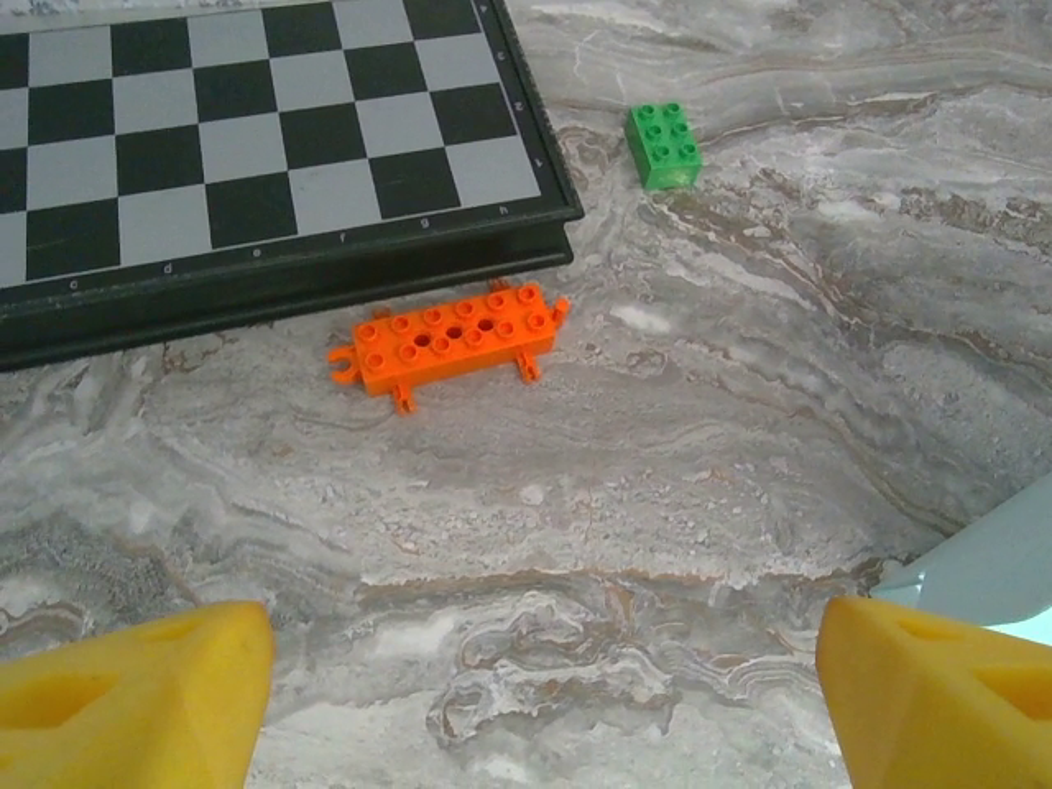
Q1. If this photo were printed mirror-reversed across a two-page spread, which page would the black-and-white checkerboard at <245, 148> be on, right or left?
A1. right

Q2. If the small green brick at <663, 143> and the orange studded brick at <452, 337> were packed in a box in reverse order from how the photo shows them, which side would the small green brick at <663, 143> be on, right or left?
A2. left

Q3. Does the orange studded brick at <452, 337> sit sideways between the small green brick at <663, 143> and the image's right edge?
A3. no

